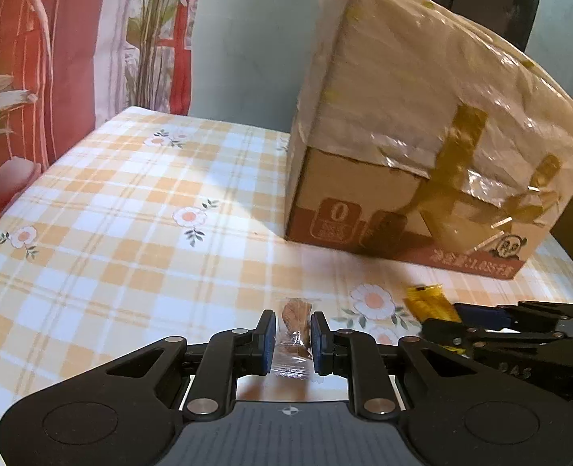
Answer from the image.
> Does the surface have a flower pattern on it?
Yes, there are flowers printed on the surface.
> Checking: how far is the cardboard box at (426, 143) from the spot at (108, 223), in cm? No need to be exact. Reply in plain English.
About 27 centimetres.
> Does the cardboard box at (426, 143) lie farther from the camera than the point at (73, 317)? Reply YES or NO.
YES
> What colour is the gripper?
The gripper is black.
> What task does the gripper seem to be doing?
It seems to be picking up or putting down a small item on the patterned surface.
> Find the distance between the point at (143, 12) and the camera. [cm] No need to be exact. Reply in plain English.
It's roughly 41 centimetres from the lens.
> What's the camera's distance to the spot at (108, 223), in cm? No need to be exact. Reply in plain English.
23 centimetres.
